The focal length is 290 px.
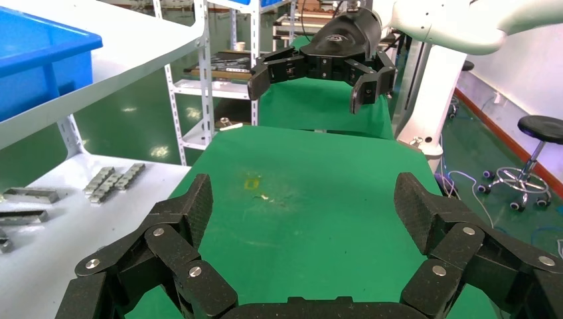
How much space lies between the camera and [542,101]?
240.7 centimetres

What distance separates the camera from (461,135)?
2929mm

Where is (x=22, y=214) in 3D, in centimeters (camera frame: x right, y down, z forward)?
(-63.5, 12.7, 70.0)

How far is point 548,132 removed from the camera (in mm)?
1855

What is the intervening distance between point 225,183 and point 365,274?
0.36 m

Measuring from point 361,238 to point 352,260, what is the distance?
5.9cm

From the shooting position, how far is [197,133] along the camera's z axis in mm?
1936

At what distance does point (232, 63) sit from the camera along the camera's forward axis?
6.406ft

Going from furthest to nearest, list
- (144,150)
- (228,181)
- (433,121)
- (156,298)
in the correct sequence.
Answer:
(144,150)
(433,121)
(228,181)
(156,298)

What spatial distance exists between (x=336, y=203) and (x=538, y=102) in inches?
111.44

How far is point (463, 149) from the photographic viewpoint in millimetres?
2688

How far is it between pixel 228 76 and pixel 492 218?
79.40 inches

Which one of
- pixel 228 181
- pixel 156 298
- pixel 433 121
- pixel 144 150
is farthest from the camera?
pixel 144 150

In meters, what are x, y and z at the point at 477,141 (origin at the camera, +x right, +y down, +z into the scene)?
(1.927, -0.209, 2.834)

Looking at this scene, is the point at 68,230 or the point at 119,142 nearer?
the point at 68,230

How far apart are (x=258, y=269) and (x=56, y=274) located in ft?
1.49

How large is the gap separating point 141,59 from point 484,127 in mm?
3541

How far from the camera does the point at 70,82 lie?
398 mm

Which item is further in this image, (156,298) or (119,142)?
(119,142)

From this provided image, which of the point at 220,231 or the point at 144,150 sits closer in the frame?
the point at 220,231

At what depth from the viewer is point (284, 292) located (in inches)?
17.52

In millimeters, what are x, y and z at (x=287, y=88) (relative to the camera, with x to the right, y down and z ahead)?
(34, -523, 2016)

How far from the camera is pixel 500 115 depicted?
113.92 inches
